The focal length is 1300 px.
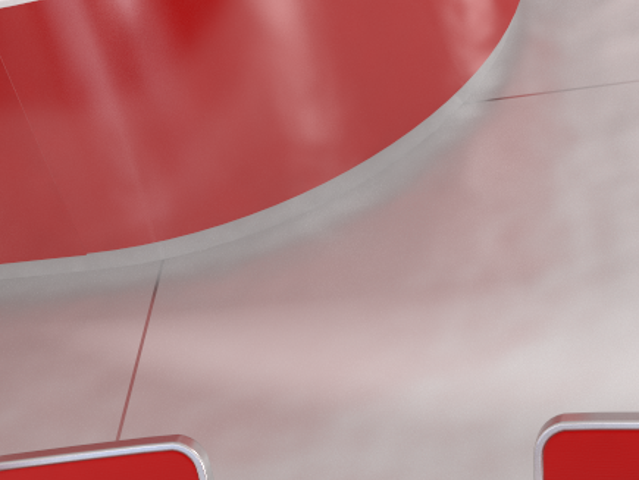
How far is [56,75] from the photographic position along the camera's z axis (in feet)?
10.3

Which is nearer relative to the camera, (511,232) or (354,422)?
(354,422)

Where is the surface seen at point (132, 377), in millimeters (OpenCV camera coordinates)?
(-469, 347, 3243)

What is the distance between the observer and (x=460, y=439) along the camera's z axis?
2.88m

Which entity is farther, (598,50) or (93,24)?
(598,50)

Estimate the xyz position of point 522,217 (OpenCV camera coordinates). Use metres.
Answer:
(0.52, -0.05, 3.40)

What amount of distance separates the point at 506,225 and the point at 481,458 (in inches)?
30.2

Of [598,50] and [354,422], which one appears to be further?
[598,50]

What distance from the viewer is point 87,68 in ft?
10.3

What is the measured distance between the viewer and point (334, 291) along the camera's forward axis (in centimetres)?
333

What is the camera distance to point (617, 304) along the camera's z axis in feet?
10.2

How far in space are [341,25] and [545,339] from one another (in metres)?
0.93

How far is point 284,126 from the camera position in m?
3.37

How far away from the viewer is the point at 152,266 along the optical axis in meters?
3.56

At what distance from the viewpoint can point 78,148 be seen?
3278 millimetres

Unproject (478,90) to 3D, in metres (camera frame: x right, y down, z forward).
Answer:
(0.46, -0.43, 3.86)

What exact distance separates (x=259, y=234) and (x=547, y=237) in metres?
0.77

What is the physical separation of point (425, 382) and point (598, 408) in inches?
15.6

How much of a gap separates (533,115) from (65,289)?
1.39 m

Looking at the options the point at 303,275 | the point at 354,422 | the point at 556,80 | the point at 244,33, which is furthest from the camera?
the point at 556,80

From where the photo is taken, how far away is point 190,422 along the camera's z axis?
3.09m

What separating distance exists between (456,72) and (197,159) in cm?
81

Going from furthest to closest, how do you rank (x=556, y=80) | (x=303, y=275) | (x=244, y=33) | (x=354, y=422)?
(x=556, y=80), (x=303, y=275), (x=244, y=33), (x=354, y=422)
